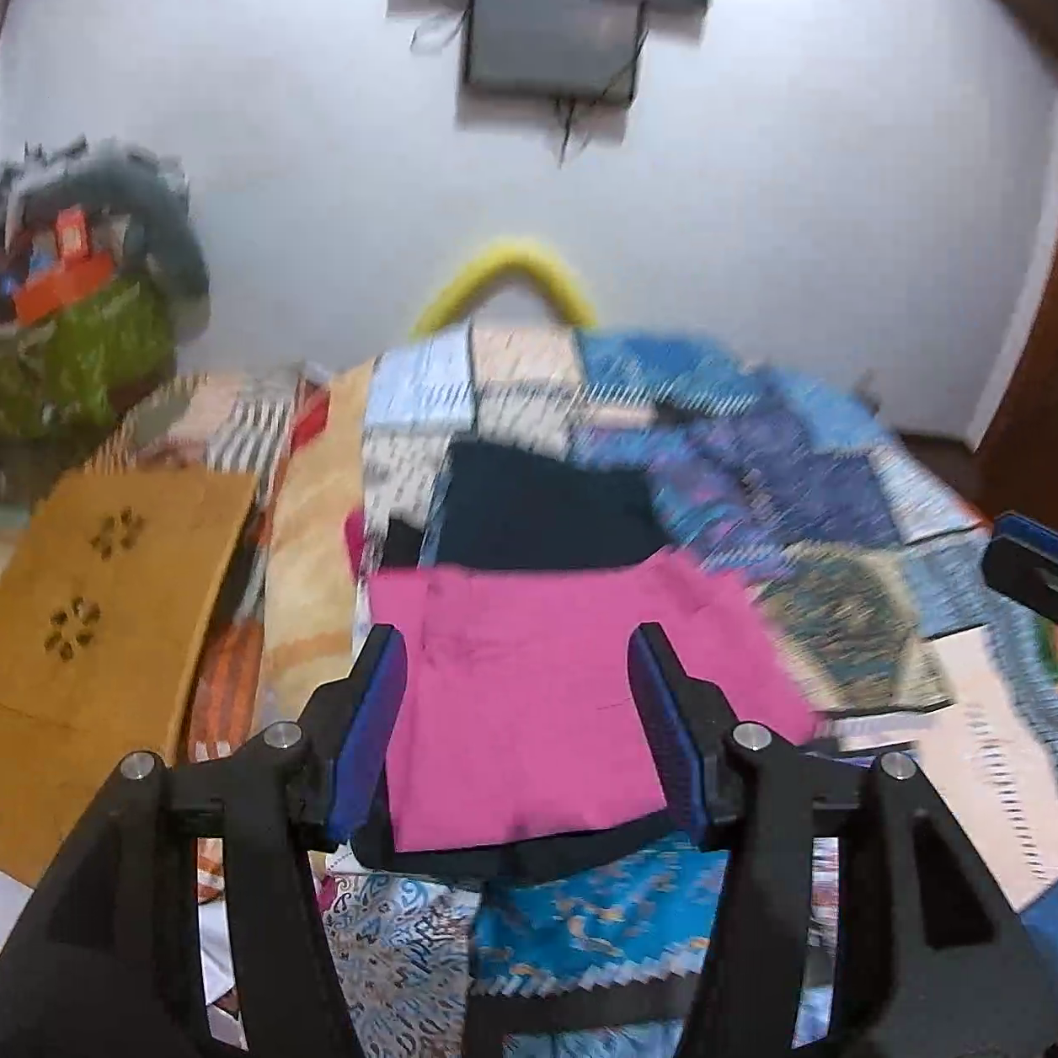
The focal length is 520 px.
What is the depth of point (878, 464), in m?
0.55
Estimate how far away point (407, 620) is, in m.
0.31
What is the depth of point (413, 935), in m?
0.23
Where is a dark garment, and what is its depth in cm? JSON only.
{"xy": [513, 512], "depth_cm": 38.4}
